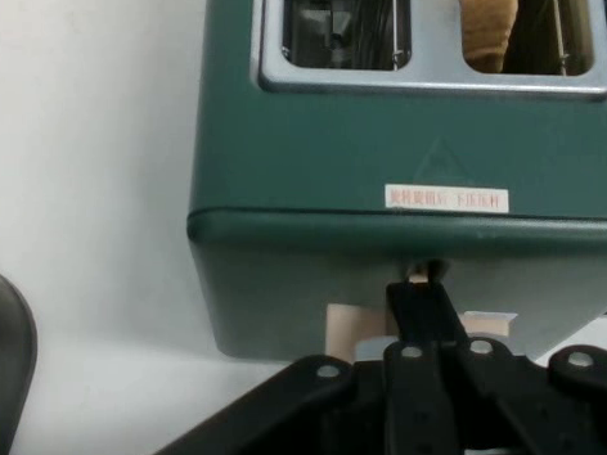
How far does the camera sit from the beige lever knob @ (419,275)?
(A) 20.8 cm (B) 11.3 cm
(A)

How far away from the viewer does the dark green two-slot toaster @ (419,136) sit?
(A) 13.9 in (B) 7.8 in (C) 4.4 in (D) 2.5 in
(B)

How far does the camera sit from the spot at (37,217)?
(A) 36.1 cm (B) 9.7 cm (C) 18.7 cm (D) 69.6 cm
(A)

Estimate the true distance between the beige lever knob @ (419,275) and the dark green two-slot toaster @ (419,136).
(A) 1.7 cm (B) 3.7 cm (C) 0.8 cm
(B)

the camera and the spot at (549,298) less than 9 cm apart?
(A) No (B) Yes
(A)

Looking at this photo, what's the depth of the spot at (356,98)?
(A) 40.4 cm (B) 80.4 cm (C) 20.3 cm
(C)

